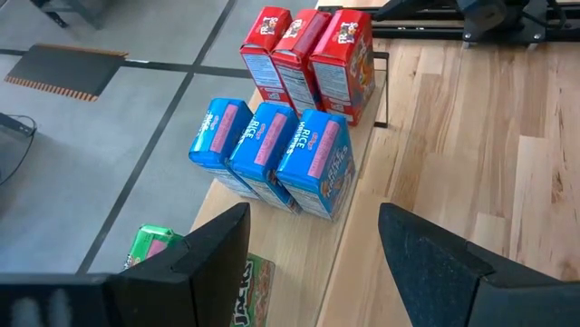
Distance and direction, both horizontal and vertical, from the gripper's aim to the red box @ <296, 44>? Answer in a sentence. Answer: Shift it 0.2 inches left and 2.7 inches up.
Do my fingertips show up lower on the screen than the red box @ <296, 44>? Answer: Yes.
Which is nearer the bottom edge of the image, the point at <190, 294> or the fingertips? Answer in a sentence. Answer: The point at <190, 294> is closer to the bottom edge than the fingertips.
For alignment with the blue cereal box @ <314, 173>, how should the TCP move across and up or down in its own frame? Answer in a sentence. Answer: You'd move 0.3 inches right and 1.3 inches down.
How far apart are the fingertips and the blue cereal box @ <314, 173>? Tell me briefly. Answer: Looks like 5.4 inches.
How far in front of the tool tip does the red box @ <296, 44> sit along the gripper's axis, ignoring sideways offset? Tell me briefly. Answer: Looks like 9.4 inches.
